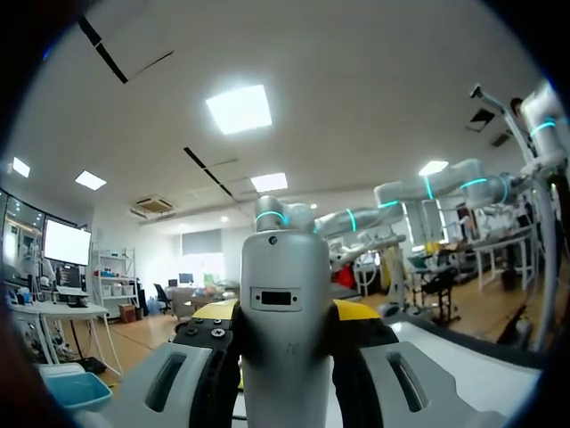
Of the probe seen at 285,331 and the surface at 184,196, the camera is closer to the probe seen at 285,331.
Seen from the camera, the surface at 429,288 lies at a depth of 1.94 metres.
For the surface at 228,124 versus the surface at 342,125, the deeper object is the surface at 342,125.
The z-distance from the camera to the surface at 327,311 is 0.09 metres.
